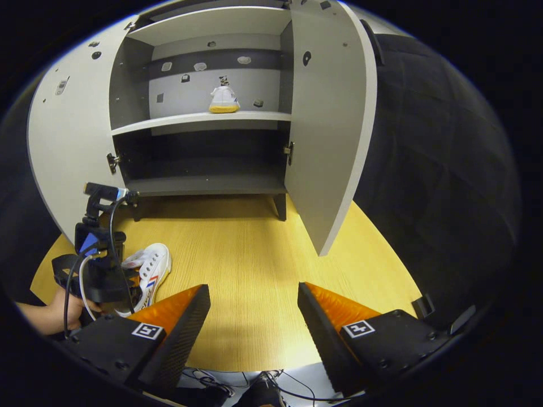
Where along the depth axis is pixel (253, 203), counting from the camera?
Around 630 millimeters.
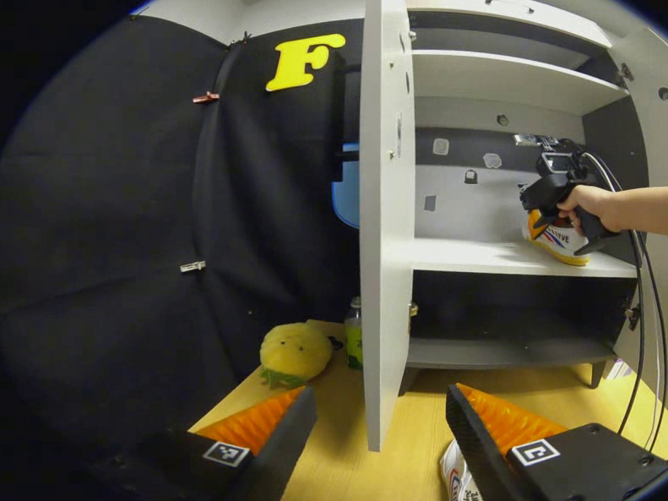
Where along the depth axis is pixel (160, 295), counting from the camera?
Around 734 millimeters.
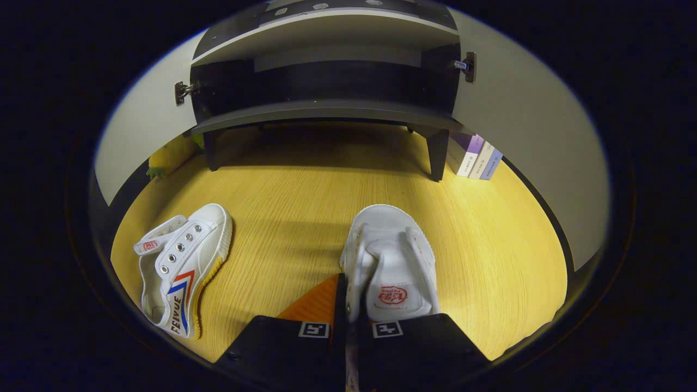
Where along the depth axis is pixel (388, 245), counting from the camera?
Around 135 millimeters.
